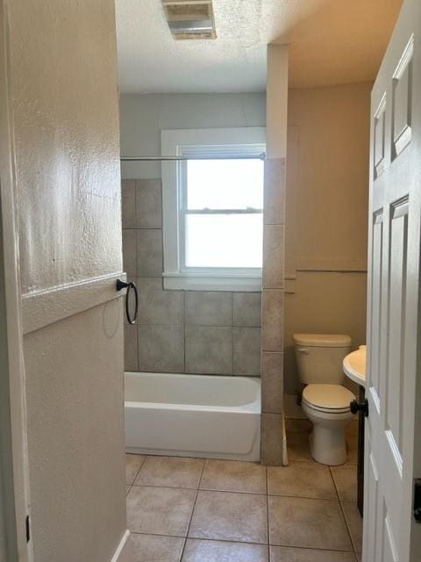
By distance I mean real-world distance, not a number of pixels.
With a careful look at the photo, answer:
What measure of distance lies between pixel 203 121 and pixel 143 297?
57.1 inches

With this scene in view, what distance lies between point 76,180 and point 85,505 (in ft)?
3.41

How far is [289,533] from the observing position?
2.05 m

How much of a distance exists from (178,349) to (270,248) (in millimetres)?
1268

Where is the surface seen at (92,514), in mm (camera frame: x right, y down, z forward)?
(-402, 793, 1421)

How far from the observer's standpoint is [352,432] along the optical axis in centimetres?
315

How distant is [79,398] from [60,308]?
33cm

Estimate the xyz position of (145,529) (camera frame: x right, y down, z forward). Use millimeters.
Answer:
(-324, 1234, 2072)

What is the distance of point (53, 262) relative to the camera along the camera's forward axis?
1129mm

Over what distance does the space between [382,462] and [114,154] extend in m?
1.37

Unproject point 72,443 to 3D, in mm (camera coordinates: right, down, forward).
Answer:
(-418, 492, 1262)

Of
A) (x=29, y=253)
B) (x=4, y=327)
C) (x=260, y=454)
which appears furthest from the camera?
(x=260, y=454)

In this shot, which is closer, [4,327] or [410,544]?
[4,327]

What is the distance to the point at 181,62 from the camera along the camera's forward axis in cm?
265

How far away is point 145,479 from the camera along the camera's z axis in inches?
98.9

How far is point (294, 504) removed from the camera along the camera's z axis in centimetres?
228

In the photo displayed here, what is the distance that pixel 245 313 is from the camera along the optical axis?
327 centimetres

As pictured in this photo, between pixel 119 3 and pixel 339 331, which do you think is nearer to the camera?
pixel 119 3

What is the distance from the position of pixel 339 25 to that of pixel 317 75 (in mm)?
670

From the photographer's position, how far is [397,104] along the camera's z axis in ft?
3.25

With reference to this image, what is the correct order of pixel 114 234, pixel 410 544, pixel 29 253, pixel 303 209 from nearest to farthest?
pixel 410 544 → pixel 29 253 → pixel 114 234 → pixel 303 209

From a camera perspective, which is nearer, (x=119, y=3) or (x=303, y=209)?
(x=119, y=3)

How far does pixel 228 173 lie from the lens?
3.24 metres
